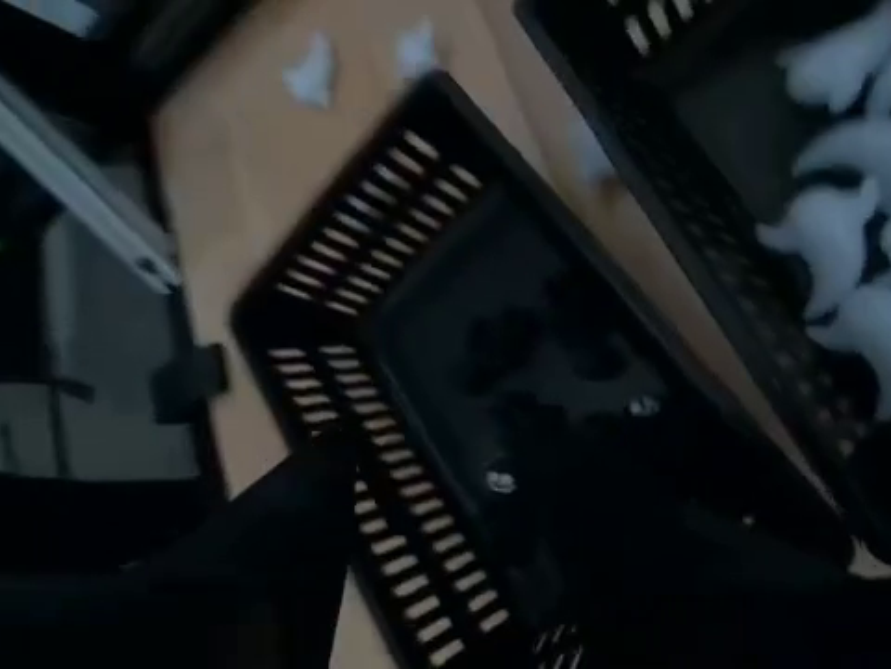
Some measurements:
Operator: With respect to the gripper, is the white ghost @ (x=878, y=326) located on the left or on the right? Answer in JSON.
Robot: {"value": "right"}
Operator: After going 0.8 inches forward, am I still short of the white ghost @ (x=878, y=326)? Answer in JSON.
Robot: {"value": true}
